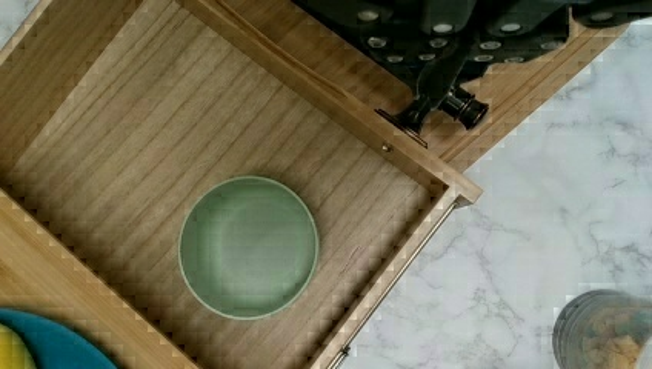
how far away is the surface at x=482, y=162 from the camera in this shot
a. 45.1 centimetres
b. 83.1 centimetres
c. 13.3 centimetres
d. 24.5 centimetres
a.
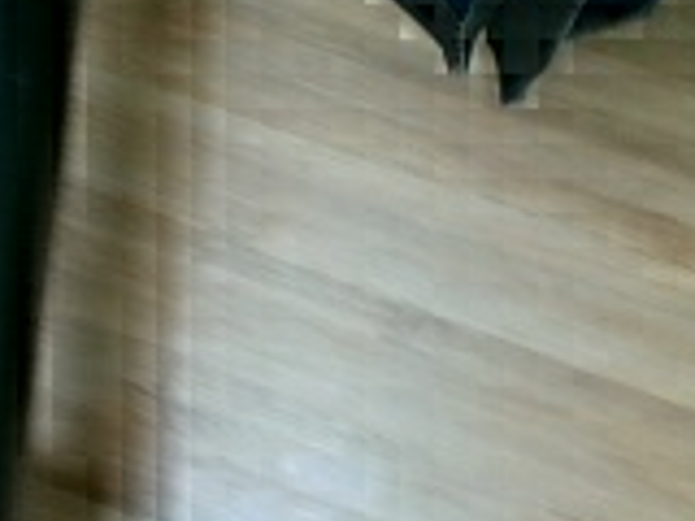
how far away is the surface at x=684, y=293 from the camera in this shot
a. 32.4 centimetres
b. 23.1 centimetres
b.
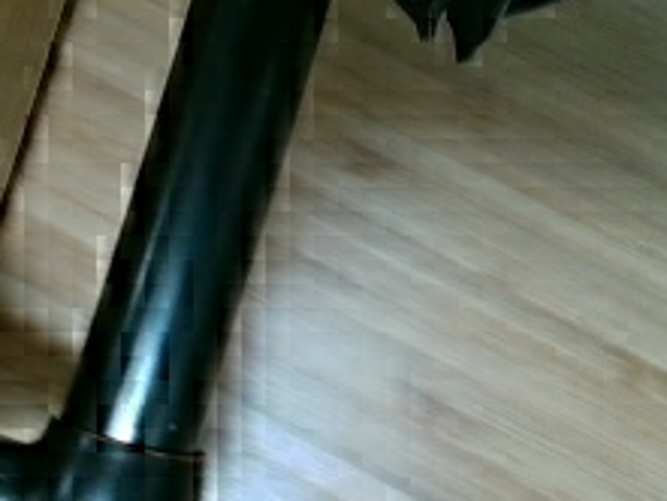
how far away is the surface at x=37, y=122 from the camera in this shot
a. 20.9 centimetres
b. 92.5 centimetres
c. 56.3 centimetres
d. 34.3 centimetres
a.
